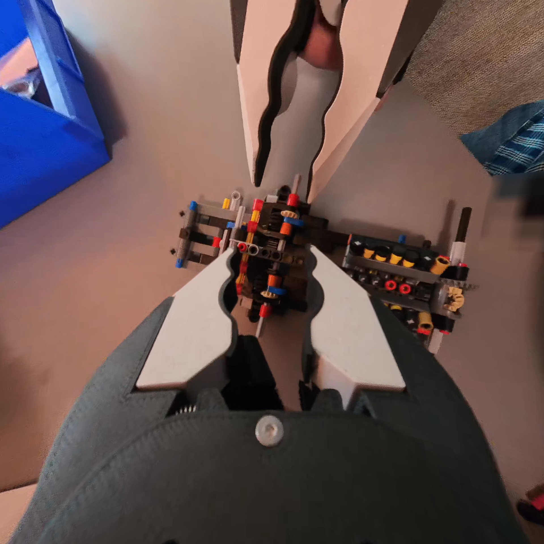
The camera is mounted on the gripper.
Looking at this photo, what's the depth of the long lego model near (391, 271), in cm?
approximately 14 cm
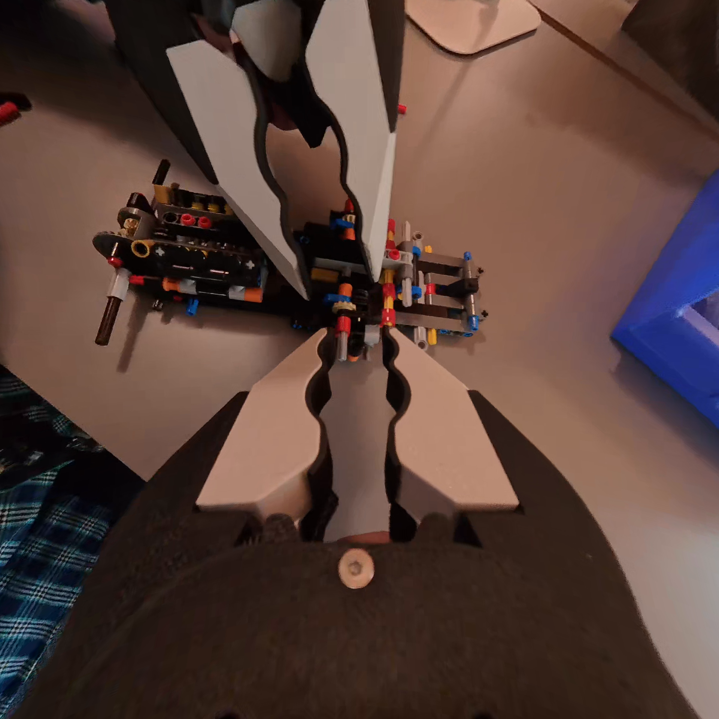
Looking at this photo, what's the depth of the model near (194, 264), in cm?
approximately 14 cm
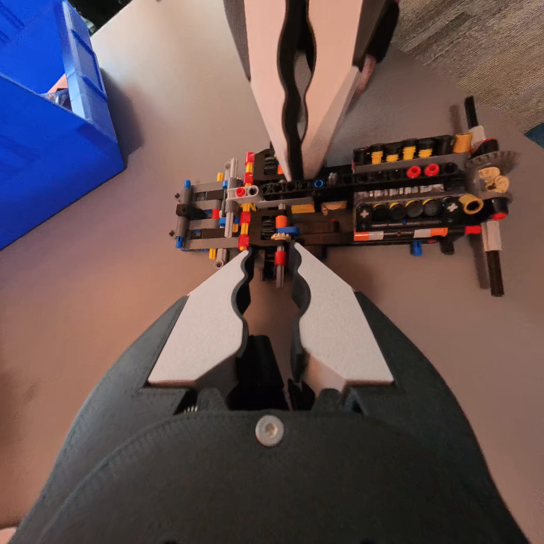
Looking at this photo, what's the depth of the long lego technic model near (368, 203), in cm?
approximately 13 cm
